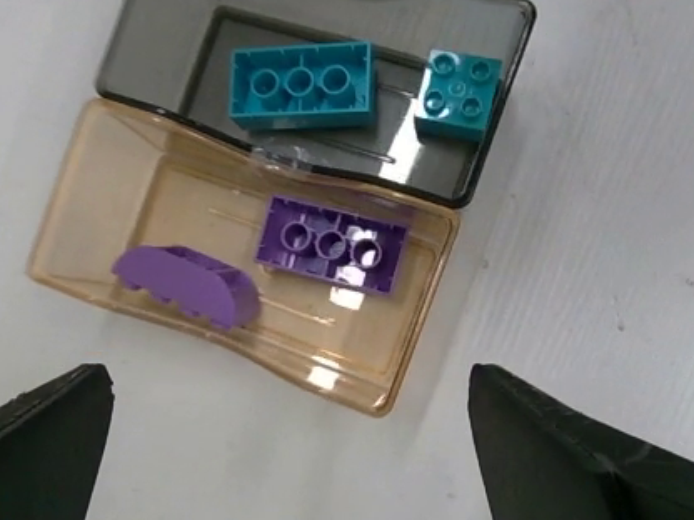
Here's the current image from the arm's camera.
Pixel (616, 492) sits 7.9 cm from the camera.
Relative to the camera, pixel (487, 260) sits at a depth of 29.8 cm.
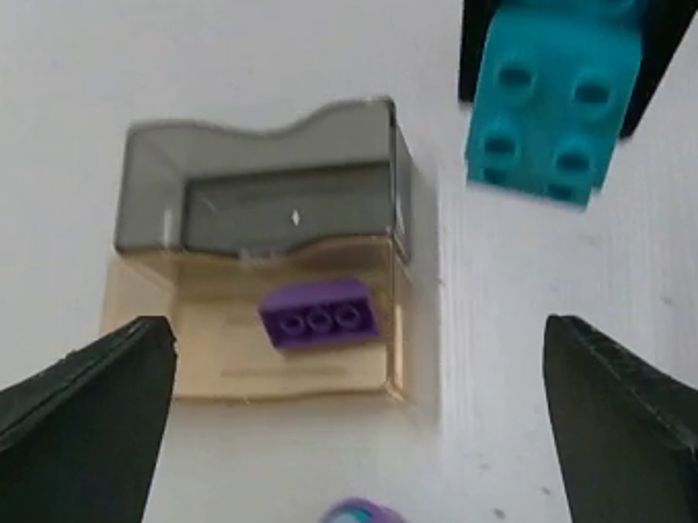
Pixel (374, 85) sits 51.4 cm from the camera.
Relative to the camera, pixel (635, 304) sits at a depth of 42.9 cm.
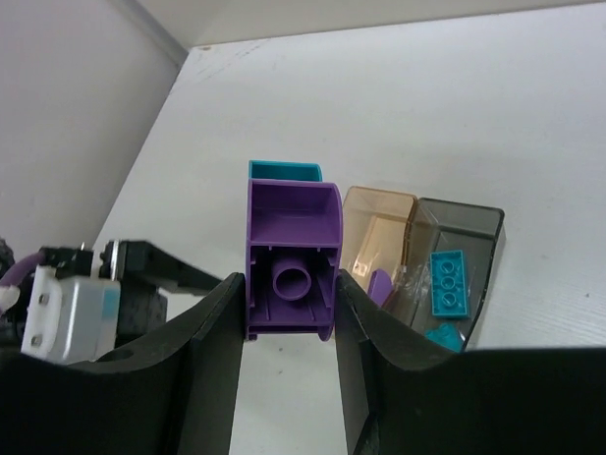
Pixel (386, 197) sits 41.1 cm from the camera.
Relative to the camera, pixel (235, 145) sits at a depth of 66.3 cm.
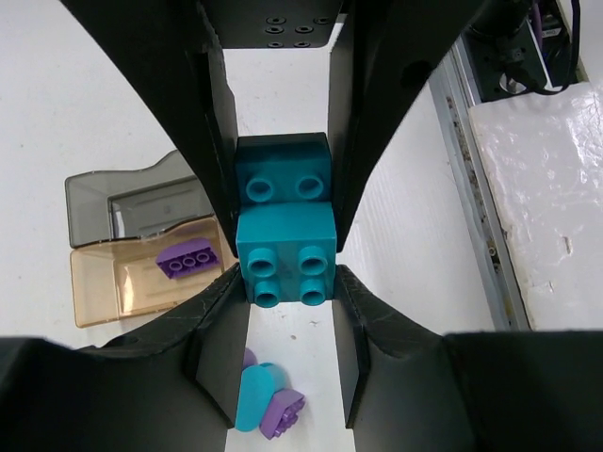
Pixel (47, 333) sits 43.2 cm from the camera.
Relative to the camera, pixel (90, 294) sits at a depth of 38.6 cm.
